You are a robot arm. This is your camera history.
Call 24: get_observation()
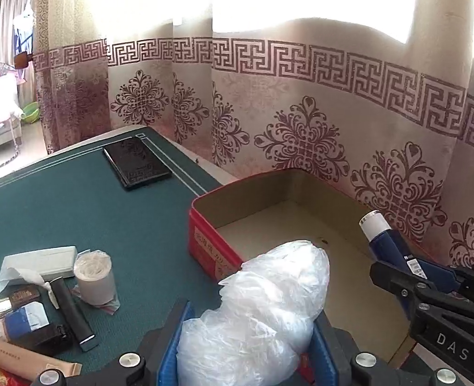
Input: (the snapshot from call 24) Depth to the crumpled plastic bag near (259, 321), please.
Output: 0.083 metres
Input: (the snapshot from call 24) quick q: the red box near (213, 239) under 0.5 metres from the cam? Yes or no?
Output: yes
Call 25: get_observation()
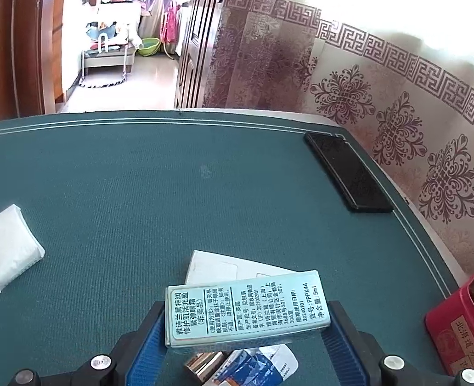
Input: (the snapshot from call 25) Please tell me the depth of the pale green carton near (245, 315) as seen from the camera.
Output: 0.096 metres
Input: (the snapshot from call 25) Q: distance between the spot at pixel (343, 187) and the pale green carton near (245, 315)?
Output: 0.280 metres
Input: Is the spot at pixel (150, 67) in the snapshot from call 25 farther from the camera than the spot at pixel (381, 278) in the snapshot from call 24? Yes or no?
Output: yes
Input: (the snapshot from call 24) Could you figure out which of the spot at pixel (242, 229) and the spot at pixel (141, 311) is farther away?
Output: the spot at pixel (242, 229)
